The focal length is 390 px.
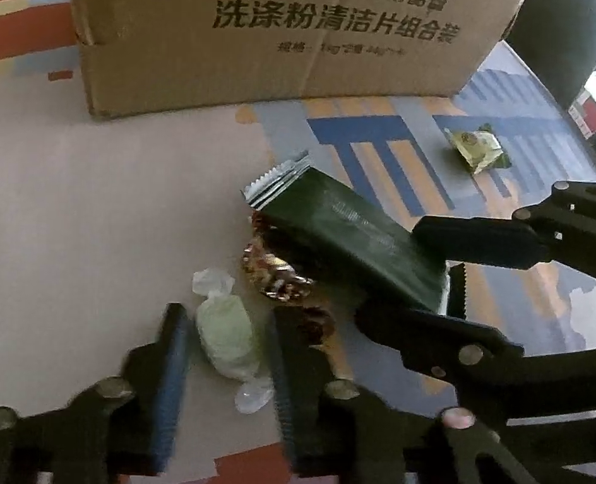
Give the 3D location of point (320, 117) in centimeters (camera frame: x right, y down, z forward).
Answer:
(1.2, -6.2, 18.8)

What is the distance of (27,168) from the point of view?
0.130 metres

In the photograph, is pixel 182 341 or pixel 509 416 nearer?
pixel 509 416

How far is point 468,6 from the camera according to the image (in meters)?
0.157

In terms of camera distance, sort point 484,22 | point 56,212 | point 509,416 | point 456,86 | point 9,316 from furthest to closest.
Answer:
point 456,86 → point 484,22 → point 56,212 → point 9,316 → point 509,416

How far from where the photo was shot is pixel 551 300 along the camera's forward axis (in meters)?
0.180

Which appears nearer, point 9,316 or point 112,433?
point 112,433

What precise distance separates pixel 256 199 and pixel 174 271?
0.040 metres

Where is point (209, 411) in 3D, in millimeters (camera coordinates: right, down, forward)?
(-26, 54, 113)

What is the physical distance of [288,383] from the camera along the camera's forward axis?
0.086 metres

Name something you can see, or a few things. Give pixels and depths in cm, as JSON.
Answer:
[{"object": "packet", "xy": [348, 235], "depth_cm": 12.5}, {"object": "pale green wrapped candy", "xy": [229, 342], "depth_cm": 11.7}]

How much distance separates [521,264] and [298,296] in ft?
0.284

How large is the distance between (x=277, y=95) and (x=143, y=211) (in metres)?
0.087

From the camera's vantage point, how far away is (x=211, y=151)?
15.9cm

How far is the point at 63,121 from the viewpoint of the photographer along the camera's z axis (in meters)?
0.145

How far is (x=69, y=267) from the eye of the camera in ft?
0.390

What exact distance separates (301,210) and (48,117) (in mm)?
125

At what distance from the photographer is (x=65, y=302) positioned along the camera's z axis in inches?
4.46
